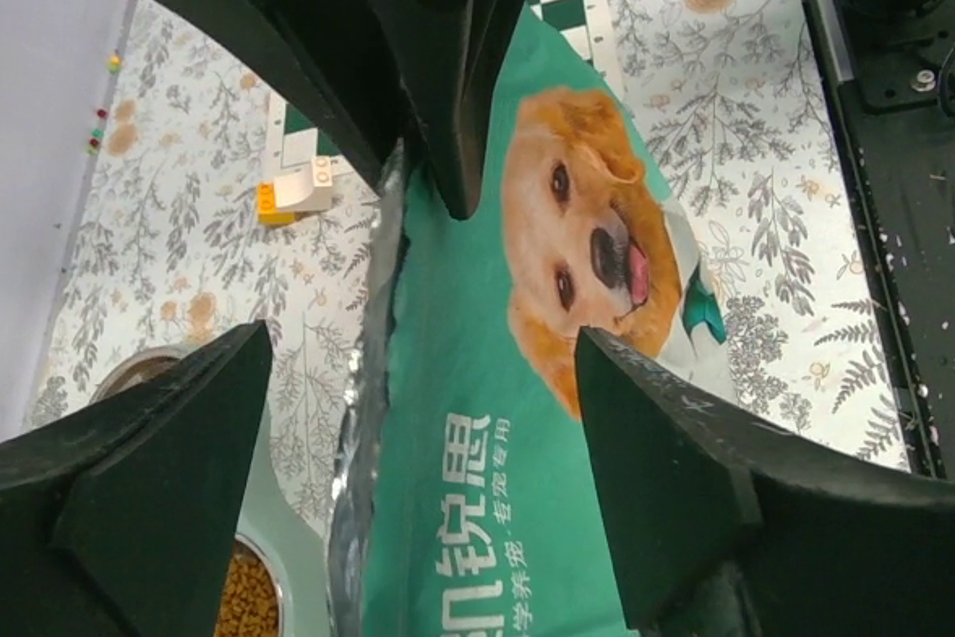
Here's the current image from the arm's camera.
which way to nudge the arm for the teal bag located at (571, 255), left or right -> right
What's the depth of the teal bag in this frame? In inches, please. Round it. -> about 9 inches
